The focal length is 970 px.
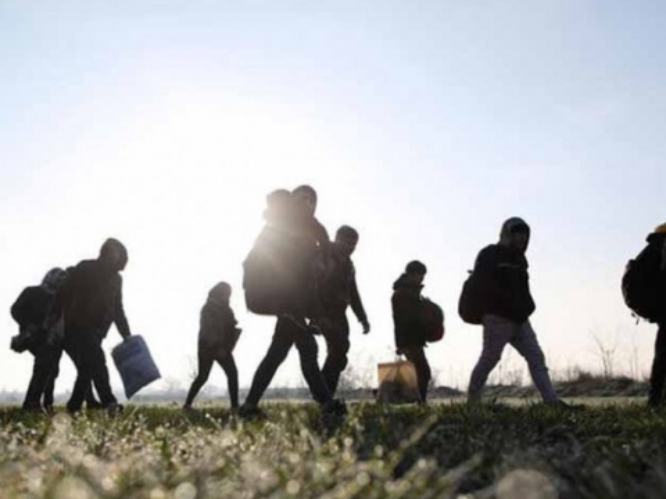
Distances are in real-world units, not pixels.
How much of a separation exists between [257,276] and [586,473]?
18.4 ft

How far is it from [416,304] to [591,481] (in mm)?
9660

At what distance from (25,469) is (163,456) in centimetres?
65

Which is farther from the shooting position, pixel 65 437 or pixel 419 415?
pixel 419 415

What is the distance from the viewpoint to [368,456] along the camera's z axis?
4067 millimetres

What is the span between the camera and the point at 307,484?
293cm

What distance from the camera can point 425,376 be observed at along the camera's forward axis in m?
12.5

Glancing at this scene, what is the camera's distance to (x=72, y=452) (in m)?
3.74

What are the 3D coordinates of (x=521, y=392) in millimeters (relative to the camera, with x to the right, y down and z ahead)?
(4511, 3446, 23325)

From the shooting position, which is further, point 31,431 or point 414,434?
point 31,431

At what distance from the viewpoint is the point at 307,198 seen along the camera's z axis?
28.5ft

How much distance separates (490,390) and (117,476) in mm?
23873

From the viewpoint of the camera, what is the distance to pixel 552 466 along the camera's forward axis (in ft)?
11.3

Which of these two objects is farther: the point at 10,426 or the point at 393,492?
the point at 10,426

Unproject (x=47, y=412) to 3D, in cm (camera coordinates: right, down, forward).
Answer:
(-317, 181, 1078)

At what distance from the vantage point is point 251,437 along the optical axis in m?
4.91

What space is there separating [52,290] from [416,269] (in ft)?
15.8

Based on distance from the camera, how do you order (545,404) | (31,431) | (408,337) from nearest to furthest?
(31,431)
(545,404)
(408,337)

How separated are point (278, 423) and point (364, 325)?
196 inches

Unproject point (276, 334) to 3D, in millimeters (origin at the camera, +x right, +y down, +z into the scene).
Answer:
(-496, 753, 8569)

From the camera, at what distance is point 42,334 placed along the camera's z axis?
1225 cm

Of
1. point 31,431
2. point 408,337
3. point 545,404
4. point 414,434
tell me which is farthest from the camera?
point 408,337

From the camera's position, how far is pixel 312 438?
3.86 meters
